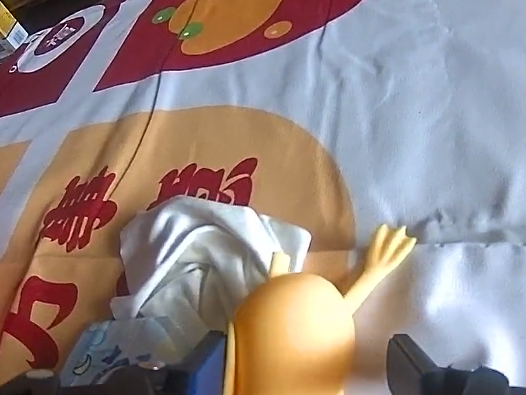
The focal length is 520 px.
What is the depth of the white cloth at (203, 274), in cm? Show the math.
Actual size: about 5.2 cm
Endpoints: (185, 335), (225, 204)
Apparent size = sqrt((225 - 185)^2 + (335 - 204)^2) = 137 px
Depth = focal length * actual size / apparent size = 520 * 5.2 / 137 = 19.7 cm
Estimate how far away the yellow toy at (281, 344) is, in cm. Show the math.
Actual size: about 3.8 cm
Endpoints: (231, 323), (348, 372)
Apparent size = sqrt((348 - 231)^2 + (372 - 323)^2) = 127 px
Depth = focal length * actual size / apparent size = 520 * 3.8 / 127 = 15.6 cm
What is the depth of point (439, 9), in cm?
28.6
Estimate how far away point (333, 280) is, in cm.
19.1
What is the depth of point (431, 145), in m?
0.225
